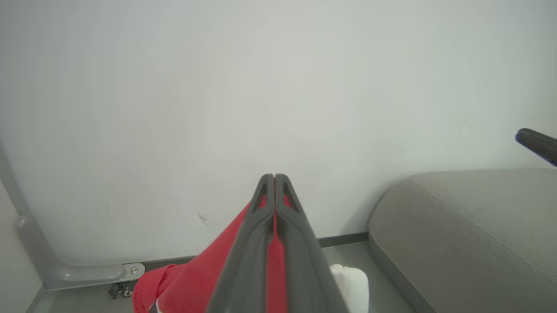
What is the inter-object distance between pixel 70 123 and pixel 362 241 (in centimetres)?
91.1

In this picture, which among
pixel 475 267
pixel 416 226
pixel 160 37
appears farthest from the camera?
pixel 416 226

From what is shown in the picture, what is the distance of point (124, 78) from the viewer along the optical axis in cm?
35.3

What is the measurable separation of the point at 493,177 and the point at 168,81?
2.925 feet

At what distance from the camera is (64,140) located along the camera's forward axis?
364 millimetres

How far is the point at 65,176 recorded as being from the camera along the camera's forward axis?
1.283ft

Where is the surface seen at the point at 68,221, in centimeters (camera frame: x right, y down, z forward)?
(-45.5, 15.1, 43.1)

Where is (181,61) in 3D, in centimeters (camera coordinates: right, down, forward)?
(-17.3, -15.9, 36.8)

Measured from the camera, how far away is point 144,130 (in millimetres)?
401

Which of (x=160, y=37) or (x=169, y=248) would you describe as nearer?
(x=160, y=37)

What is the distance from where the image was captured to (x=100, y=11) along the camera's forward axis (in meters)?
0.30

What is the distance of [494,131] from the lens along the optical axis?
71.3 cm

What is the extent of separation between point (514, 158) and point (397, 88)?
0.81 m

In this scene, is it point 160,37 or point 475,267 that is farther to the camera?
point 475,267

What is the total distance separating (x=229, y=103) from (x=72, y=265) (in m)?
0.54

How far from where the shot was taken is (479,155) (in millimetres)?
756

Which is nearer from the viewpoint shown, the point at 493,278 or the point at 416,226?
the point at 493,278

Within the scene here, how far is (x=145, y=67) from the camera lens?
0.36m

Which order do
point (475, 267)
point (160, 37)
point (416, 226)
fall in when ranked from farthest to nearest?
point (416, 226), point (475, 267), point (160, 37)

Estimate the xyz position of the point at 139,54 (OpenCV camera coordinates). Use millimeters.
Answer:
(-235, -163, 344)

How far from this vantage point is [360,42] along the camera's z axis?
1.451 ft

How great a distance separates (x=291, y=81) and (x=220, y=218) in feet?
1.27

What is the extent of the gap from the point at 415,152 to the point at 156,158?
2.346ft
